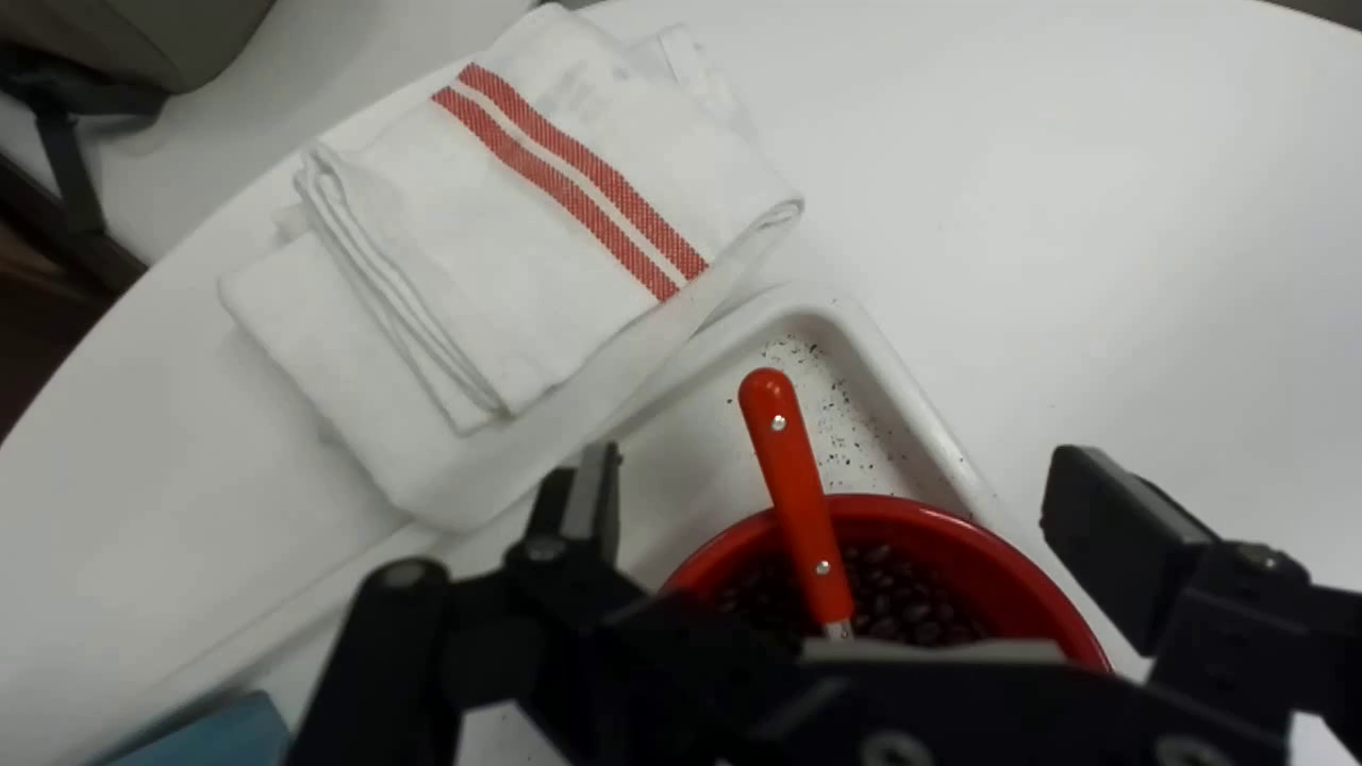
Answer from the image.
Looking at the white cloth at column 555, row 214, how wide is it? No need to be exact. About 204 mm.
